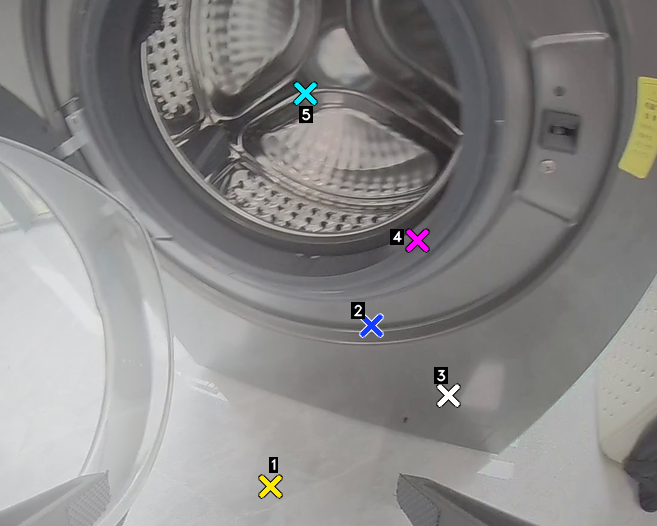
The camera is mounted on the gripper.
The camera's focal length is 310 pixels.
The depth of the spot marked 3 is 13.6 inches.
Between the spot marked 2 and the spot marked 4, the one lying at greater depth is the spot marked 2.
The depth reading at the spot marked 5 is 18.2 inches.
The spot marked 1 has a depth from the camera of 16.3 inches.
